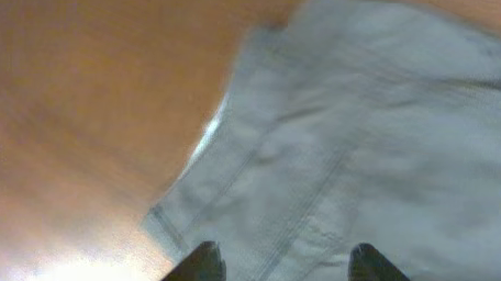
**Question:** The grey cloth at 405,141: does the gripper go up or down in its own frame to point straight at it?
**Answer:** Down

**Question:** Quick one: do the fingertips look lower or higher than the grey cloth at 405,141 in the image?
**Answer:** Lower

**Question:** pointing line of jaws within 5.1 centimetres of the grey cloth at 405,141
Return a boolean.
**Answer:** False

